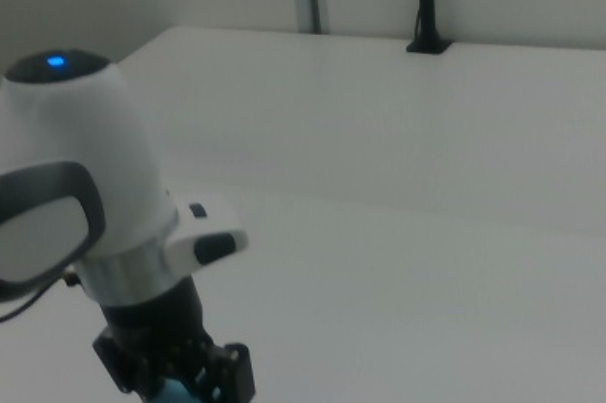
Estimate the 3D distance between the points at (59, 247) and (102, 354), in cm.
21.1
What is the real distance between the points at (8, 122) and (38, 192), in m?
0.050
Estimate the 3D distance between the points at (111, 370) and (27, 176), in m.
0.262
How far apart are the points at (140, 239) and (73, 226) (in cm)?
6.5
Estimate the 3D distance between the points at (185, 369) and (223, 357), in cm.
3.7
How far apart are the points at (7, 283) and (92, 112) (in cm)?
12.2
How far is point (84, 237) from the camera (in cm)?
62.9
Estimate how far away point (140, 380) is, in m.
0.798
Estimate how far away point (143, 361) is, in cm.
77.4
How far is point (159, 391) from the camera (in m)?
0.831
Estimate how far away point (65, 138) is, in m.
0.616
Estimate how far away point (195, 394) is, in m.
0.776
